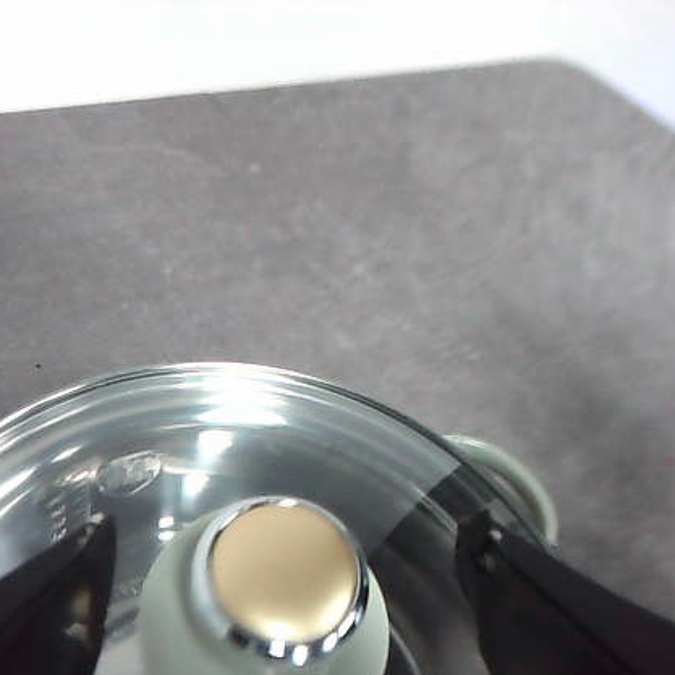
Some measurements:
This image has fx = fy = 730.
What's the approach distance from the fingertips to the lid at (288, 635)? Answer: 1.2in
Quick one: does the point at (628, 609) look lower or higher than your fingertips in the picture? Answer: lower
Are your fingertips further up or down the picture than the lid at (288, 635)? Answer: up
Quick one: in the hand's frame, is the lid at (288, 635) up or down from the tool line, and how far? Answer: down: 1.8in
